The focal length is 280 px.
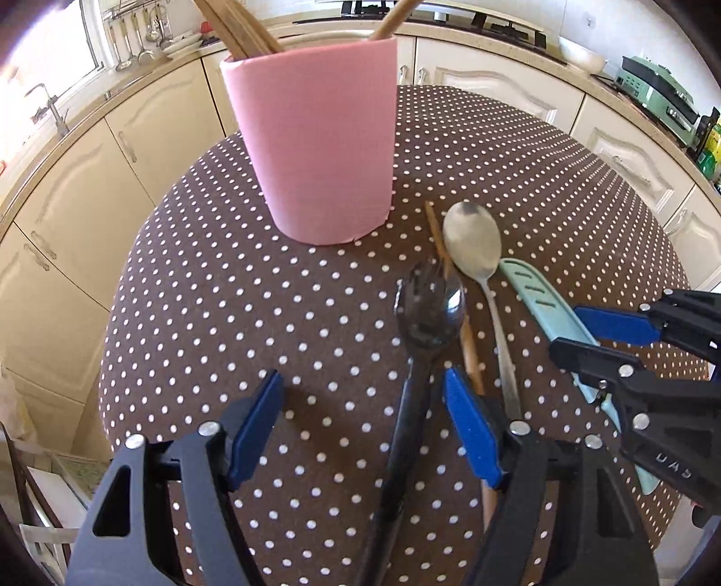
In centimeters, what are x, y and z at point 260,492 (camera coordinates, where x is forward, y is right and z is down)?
(9.4, -4.5, 8.4)

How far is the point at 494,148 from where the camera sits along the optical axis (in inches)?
8.36

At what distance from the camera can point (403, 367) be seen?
0.122 m

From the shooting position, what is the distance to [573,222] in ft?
0.553

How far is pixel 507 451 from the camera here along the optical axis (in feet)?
0.216

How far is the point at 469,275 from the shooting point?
0.143 metres

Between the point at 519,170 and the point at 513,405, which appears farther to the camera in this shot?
the point at 519,170

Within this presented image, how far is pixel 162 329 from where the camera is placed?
0.132 meters

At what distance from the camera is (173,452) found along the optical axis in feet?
0.199

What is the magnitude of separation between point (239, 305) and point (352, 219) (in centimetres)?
7.6

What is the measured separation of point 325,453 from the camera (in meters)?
0.104

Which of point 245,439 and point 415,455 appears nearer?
point 245,439

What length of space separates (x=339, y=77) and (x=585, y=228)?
211 mm

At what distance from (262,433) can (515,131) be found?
35.4cm

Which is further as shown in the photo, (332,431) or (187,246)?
(187,246)

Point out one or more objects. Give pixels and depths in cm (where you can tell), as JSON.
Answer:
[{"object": "metal spoon", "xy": [473, 238], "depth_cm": 14.0}, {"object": "wooden chopstick", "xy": [468, 342], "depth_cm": 12.5}, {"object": "green appliance", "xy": [653, 90]}, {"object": "pink holder", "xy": [315, 144], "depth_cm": 9.9}, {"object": "black spork", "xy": [428, 310], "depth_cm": 12.3}, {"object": "dotted table", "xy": [225, 315], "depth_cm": 13.6}]

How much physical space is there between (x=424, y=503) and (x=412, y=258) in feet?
0.408

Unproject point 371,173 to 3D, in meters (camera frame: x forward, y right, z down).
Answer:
(0.124, 0.004, -0.062)
